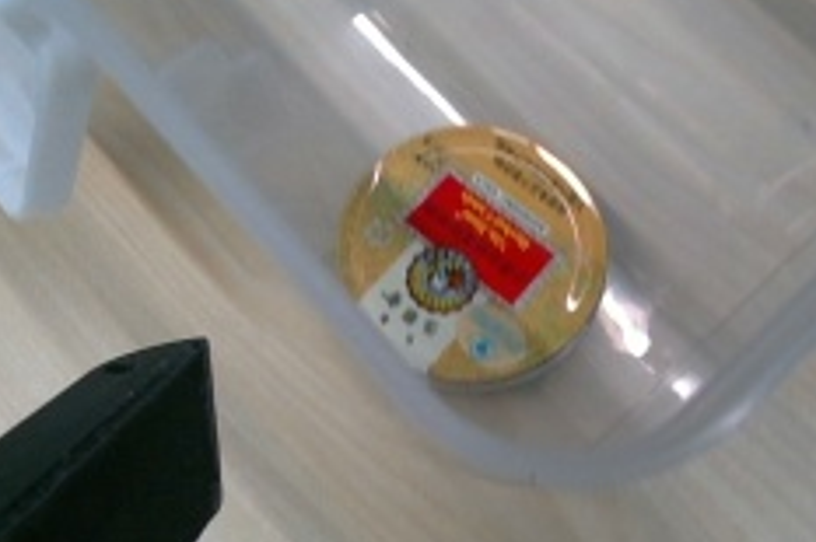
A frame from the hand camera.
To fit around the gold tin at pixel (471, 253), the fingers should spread 7.3 centimetres.
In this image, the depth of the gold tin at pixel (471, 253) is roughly 20.7 centimetres.
